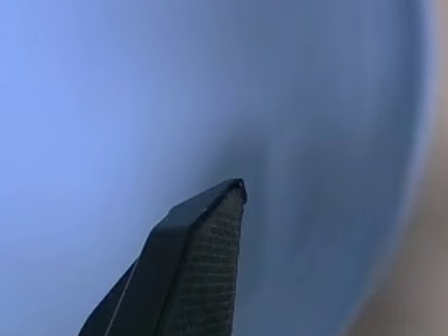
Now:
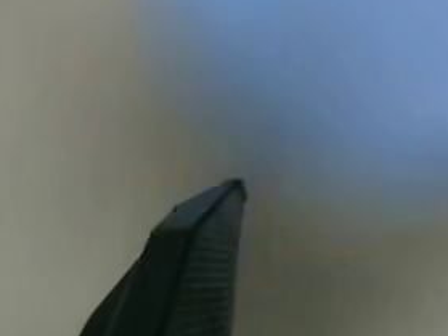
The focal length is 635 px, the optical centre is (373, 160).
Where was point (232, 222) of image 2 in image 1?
on the gripper
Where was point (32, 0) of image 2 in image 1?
out of view
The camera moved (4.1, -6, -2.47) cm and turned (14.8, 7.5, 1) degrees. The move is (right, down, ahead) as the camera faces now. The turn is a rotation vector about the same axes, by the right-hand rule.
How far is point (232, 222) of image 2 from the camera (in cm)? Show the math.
Same point in image 1: it moves with the camera, so can't triangulate
Depth by eye ~ 12.0 cm
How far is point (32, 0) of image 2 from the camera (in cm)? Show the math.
Same point in image 1: out of view, so can't triangulate
Depth by eye ~ 24.6 cm
